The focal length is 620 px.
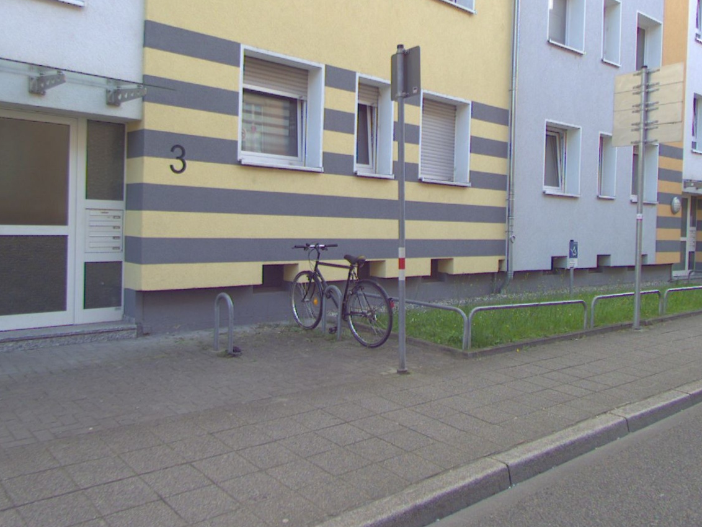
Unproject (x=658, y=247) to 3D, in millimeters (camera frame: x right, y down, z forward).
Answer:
(7235, -361, 14671)

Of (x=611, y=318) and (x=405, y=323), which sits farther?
(x=611, y=318)

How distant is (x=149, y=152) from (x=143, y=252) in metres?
1.02

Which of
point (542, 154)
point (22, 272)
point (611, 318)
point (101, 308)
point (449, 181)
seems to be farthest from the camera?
point (542, 154)

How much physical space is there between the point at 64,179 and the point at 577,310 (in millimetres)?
7076

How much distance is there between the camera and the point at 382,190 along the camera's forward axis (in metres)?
8.88

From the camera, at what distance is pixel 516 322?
7769 mm

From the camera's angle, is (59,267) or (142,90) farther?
(59,267)

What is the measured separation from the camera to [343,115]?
8.24m

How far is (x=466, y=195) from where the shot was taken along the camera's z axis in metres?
10.2

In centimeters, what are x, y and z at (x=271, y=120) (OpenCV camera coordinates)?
(-106, -182, 803)

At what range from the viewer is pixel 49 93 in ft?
19.0

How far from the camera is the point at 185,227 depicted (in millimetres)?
6814

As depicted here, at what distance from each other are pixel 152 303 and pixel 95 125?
1.95 metres

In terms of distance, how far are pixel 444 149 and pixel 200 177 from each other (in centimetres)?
472

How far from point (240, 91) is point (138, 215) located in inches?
85.3

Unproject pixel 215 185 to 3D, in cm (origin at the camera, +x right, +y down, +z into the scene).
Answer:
(-156, -86, 700)

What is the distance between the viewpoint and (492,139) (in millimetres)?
10571

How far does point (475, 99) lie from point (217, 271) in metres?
5.45

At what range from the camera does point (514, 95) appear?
10793 millimetres

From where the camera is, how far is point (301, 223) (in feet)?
26.0

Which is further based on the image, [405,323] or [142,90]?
[405,323]

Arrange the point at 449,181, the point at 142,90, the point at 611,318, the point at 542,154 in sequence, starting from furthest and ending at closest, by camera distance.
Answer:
the point at 542,154, the point at 449,181, the point at 611,318, the point at 142,90
